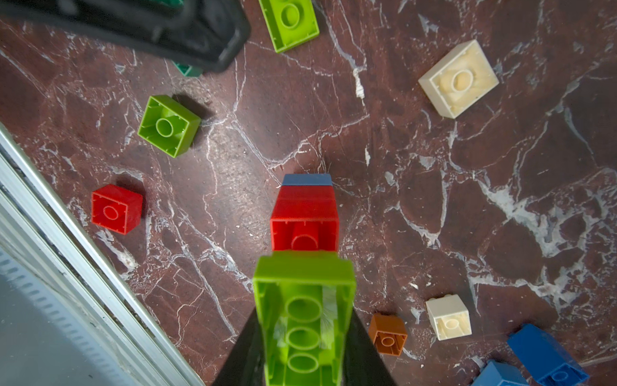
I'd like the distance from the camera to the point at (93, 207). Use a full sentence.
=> In this image, the depth of the point at (93, 207) is roughly 195 millimetres.
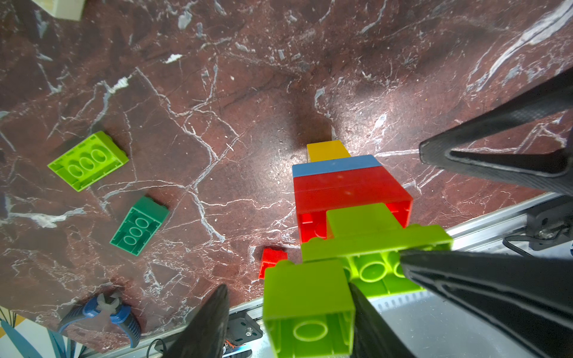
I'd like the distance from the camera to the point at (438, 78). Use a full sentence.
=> In this image, the depth of the point at (438, 78) is roughly 172 millimetres.
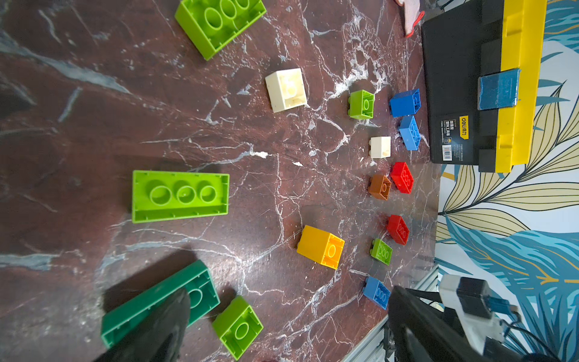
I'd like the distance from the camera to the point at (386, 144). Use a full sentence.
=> In this image, the depth of the point at (386, 144) is roughly 336 millimetres.
